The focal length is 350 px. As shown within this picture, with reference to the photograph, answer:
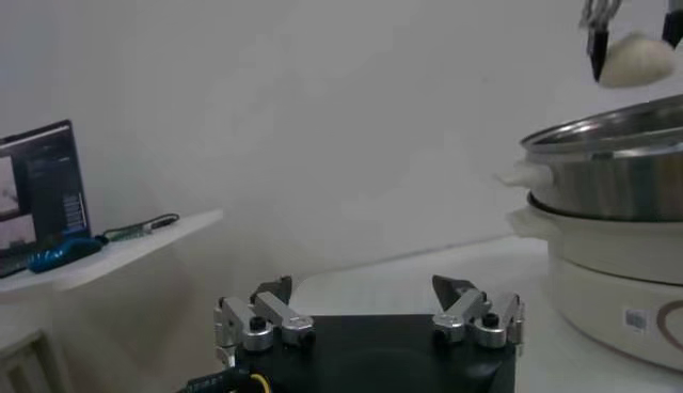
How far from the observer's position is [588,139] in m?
0.463

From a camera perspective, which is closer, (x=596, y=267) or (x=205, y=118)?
(x=596, y=267)

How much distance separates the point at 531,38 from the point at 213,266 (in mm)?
829

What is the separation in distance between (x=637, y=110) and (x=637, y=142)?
26.0 centimetres

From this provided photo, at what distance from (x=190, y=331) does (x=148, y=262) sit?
0.672 ft

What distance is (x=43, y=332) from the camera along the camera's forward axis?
96.7 centimetres

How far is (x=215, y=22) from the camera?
0.720m

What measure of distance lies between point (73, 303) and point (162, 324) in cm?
26.5

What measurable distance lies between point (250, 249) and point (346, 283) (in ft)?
0.838

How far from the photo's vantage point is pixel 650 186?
27.6 cm

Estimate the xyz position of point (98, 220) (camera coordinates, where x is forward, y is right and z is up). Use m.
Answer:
(0.855, -0.606, -0.051)

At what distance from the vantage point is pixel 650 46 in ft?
1.243

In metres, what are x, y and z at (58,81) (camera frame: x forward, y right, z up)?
(0.791, -0.654, 0.269)

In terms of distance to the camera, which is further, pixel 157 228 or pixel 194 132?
pixel 194 132

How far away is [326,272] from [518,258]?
0.393m

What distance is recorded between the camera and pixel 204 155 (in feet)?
2.560

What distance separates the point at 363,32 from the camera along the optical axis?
2.257ft

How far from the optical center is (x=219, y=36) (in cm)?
72.5

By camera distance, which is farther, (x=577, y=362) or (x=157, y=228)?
(x=157, y=228)

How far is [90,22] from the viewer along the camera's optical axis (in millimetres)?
755

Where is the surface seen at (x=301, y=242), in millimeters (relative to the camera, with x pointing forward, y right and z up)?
(791, -98, -97)

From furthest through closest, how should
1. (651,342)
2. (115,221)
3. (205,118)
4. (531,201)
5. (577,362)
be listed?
(115,221)
(205,118)
(531,201)
(577,362)
(651,342)

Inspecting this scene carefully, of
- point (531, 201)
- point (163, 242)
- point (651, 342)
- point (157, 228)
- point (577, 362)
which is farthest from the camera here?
point (157, 228)
